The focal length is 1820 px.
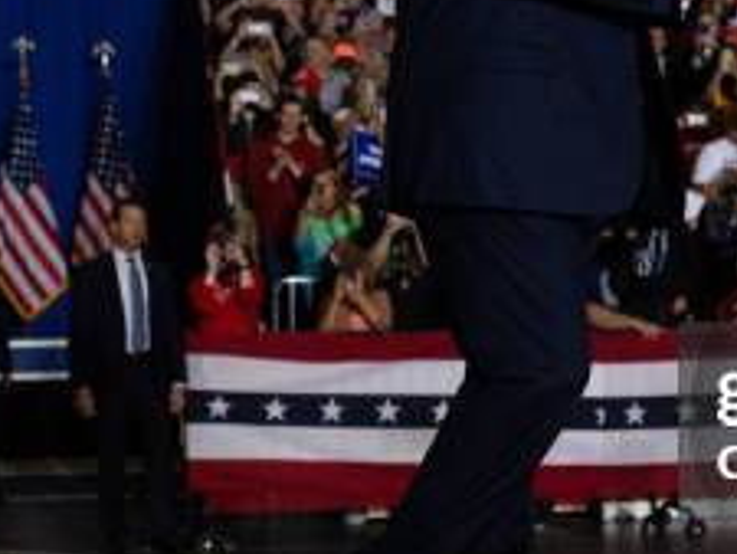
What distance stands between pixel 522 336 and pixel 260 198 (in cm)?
839

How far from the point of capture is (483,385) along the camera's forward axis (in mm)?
2848

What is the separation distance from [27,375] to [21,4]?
297cm

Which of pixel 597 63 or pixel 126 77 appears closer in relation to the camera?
pixel 597 63

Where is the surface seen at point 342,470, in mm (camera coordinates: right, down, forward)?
(-118, 895, 8508)

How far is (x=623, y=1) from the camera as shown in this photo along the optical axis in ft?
9.17

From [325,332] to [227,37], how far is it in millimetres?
4504

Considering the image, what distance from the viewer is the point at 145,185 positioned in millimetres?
14622

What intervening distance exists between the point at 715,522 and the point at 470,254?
608cm

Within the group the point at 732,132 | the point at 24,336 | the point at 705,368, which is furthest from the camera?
the point at 24,336

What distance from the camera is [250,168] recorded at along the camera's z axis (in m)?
11.2

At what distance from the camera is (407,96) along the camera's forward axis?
2.89 metres

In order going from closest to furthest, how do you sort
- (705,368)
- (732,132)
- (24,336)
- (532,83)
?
(532,83)
(705,368)
(732,132)
(24,336)

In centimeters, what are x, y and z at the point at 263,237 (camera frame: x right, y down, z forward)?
(-64, -24, 1116)

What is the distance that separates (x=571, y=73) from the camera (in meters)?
2.84

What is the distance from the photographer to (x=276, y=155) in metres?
11.2

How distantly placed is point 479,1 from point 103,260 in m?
5.72

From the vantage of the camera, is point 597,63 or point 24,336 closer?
point 597,63

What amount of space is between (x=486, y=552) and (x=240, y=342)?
5675 millimetres

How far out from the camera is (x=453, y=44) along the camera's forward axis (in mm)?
2838

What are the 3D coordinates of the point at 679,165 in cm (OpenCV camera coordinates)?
(53, -19, 305)

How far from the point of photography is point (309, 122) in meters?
11.4
